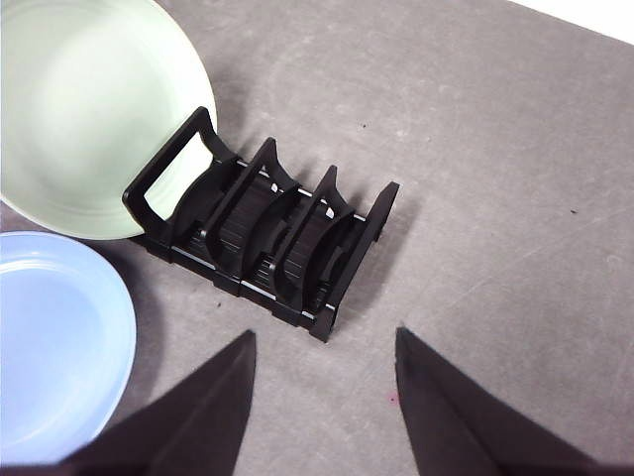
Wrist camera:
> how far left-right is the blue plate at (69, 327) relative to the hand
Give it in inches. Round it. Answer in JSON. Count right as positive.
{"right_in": -8}
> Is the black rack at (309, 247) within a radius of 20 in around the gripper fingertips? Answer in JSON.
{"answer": true}
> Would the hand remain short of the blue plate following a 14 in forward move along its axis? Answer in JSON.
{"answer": false}
